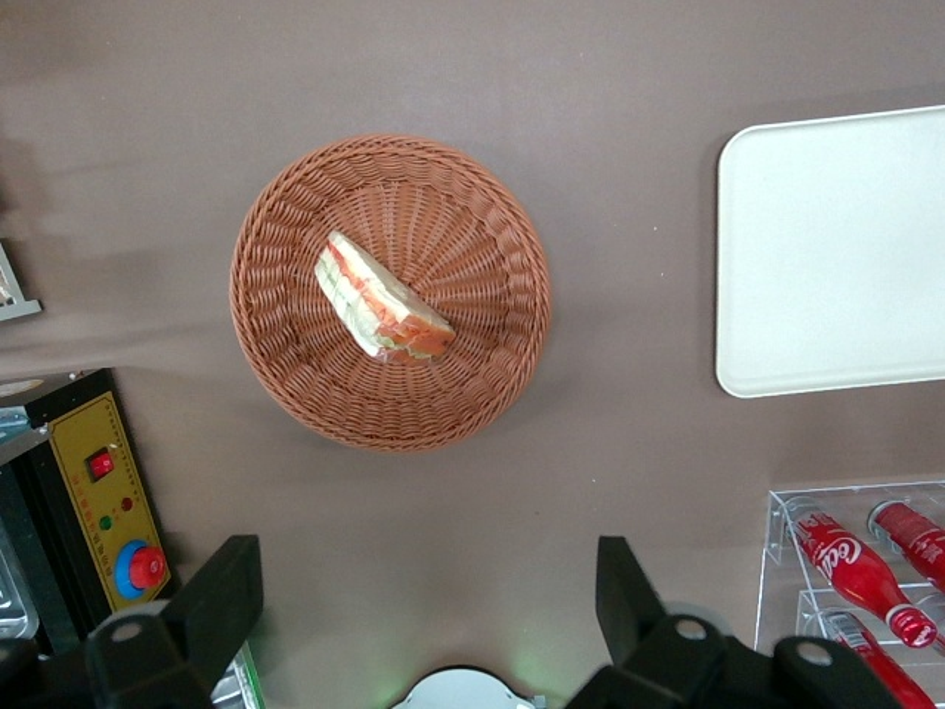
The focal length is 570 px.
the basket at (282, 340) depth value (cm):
56
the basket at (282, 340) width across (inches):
11
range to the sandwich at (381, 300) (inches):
18
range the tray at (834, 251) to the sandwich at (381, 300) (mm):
440
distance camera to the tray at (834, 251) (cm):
56
